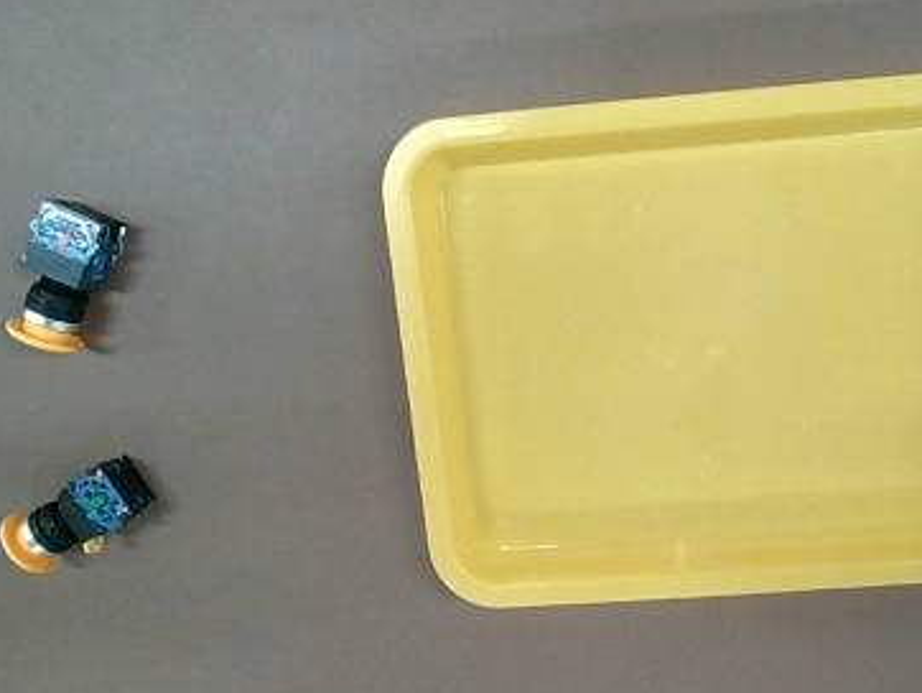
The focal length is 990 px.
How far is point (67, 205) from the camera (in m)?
0.525
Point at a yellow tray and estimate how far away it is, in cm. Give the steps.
Pixel: (727, 332)
Edges: (709, 96), (747, 592)
Size in the image = √((747 - 709)² + (592 - 96)²) = 497 px
Real size ≈ 26.3 cm
Depth = focal length × real size / size in the image = 990 × 26.3 / 497 = 52.4 cm
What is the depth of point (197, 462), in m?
0.577
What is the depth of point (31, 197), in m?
0.546
